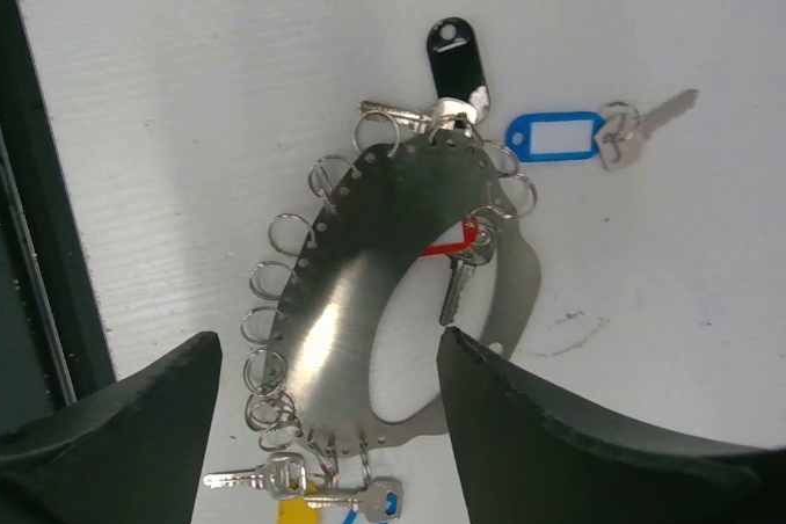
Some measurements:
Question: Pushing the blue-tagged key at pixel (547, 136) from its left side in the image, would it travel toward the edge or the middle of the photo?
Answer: the edge

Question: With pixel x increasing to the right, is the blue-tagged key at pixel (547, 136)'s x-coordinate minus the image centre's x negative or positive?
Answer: positive

